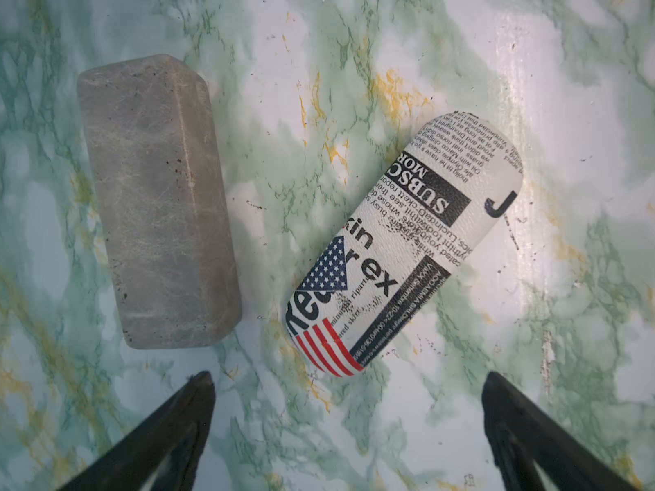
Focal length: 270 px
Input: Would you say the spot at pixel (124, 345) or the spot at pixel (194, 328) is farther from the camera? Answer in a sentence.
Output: The spot at pixel (124, 345) is deeper.
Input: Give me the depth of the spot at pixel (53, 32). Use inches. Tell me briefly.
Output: About 8.0 inches.
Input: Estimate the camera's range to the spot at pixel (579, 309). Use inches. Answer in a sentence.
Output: The camera is 6.4 inches from the spot at pixel (579, 309).
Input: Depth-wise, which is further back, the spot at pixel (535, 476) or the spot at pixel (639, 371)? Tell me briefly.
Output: Probably the spot at pixel (639, 371).
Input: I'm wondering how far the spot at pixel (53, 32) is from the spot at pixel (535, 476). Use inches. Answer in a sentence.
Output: That's roughly 13.5 inches.
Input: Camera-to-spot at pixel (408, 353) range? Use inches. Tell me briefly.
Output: 7.3 inches from the camera.
